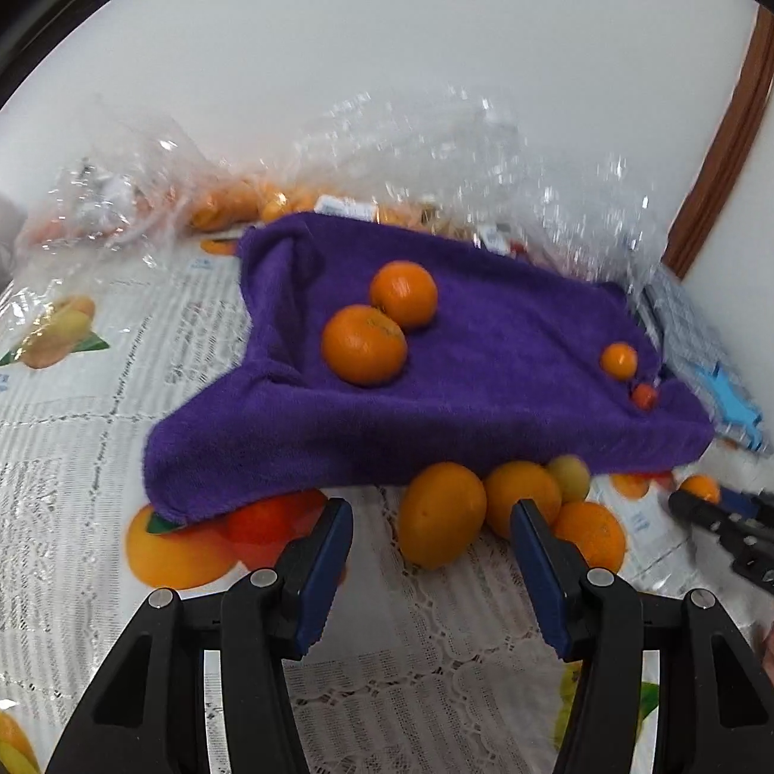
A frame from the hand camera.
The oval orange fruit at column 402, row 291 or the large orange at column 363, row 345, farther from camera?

The oval orange fruit

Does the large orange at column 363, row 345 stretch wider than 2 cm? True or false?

True

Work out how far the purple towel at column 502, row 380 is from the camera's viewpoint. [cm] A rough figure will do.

About 23 cm

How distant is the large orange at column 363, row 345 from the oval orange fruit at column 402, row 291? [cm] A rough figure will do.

About 5 cm

